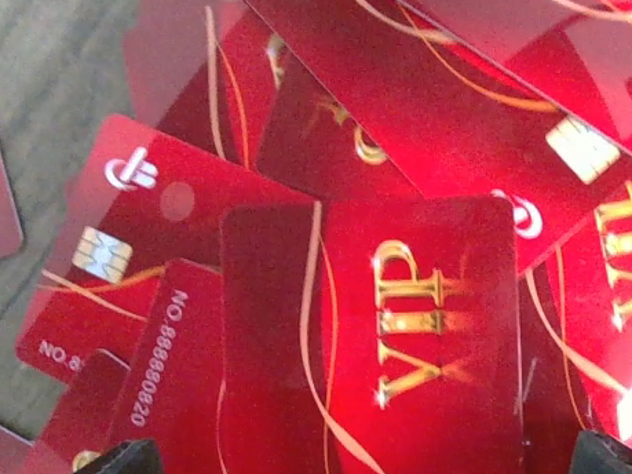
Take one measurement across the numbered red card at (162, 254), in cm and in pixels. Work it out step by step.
Real size: about 4.3 cm
Endpoints: (118, 355), (208, 154)
Size in pixels = sqrt((208 - 118)^2 + (355 - 154)^2) = 220 px
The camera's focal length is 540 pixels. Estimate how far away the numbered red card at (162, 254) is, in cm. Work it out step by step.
Distance from the camera = focal length * real size / size in pixels = 540 * 4.3 / 220 = 10.6 cm
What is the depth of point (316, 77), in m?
0.102
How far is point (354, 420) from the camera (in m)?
0.099
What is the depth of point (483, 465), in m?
0.097
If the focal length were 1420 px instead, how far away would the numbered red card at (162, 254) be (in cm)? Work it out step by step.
Distance from the camera = focal length * real size / size in pixels = 1420 * 4.3 / 220 = 27.8 cm
